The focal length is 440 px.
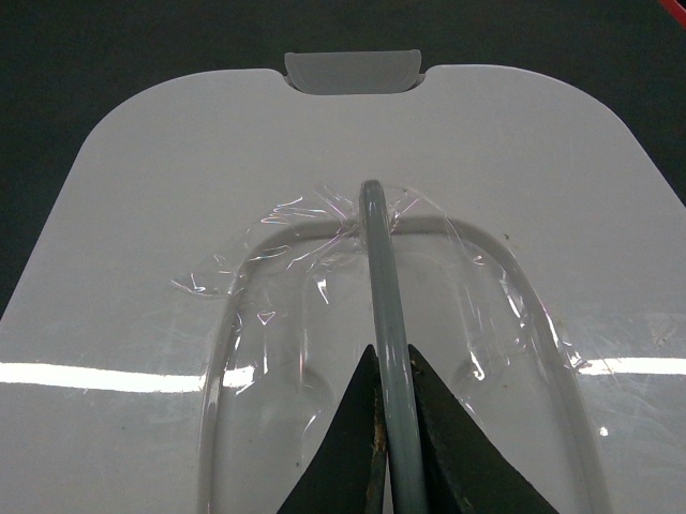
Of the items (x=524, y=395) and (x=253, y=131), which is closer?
(x=524, y=395)

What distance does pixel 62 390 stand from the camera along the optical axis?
0.368 feet

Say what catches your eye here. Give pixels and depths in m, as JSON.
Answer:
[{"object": "lid", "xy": [162, 214], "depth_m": 0.152}]

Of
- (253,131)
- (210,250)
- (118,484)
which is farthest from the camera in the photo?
(253,131)

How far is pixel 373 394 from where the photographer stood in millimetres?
78

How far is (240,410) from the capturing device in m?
0.12

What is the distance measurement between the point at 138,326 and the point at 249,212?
0.171 feet

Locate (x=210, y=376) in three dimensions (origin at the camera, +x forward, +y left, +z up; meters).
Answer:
(0.115, 0.038, -0.029)

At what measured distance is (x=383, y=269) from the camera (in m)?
0.09

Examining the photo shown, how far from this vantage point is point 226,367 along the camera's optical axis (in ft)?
0.39

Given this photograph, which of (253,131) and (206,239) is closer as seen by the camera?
(206,239)

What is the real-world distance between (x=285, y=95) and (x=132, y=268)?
0.326 feet

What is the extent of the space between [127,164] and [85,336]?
0.08 metres

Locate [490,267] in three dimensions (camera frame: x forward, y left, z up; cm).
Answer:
(14.7, -4.7, 0.0)

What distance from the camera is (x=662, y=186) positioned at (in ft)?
0.57

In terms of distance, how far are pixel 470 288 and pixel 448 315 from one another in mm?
13

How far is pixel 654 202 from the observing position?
16.4cm

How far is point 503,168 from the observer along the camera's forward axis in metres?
0.16
